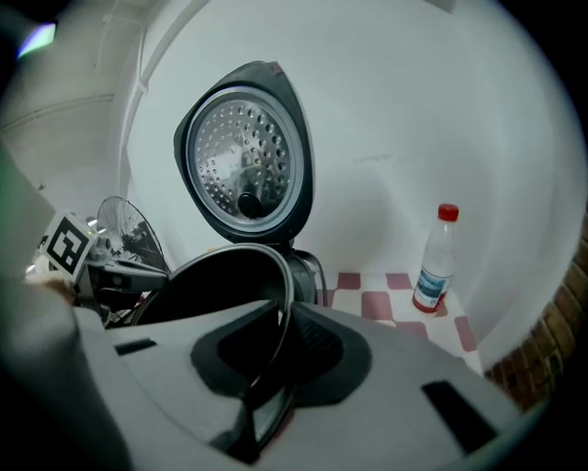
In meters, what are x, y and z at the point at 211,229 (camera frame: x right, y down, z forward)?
(-0.358, -0.029, 0.613)

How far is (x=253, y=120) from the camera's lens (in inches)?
5.85

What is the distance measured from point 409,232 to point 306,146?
0.32 m

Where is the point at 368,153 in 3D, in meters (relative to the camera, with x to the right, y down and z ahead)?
(0.176, -0.177, 0.247)

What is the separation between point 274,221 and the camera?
8.59 inches

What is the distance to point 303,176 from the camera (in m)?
0.16

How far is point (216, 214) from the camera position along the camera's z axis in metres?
0.26

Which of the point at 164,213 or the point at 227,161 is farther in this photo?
the point at 164,213

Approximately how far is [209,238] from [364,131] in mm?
738

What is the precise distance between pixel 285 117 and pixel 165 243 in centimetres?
155.2

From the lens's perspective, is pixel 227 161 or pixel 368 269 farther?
pixel 368 269

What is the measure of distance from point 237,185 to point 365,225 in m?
0.30

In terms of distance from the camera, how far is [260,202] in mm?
218

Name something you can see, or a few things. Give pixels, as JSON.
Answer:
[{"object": "bottle", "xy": [435, 261]}]

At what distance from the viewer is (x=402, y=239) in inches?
11.25

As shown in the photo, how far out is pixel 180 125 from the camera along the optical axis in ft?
0.55

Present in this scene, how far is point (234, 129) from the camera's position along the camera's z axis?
163mm

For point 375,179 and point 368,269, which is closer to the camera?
point 375,179
